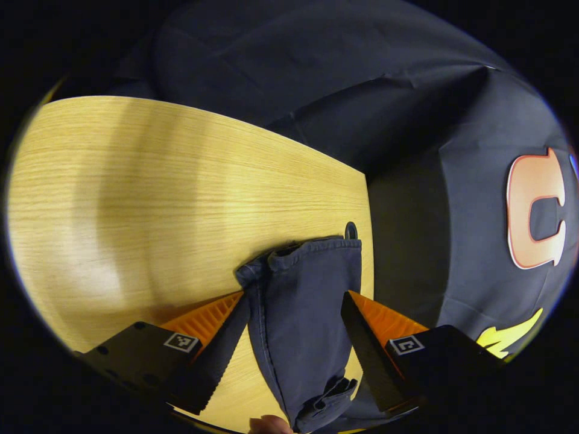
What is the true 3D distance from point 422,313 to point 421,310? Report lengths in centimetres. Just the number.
1.1
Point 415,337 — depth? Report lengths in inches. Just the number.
2.3
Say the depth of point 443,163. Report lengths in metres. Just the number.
0.273
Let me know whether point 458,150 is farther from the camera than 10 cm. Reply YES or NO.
YES
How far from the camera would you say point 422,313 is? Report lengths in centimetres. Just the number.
29.5
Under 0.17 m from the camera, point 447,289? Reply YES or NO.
NO
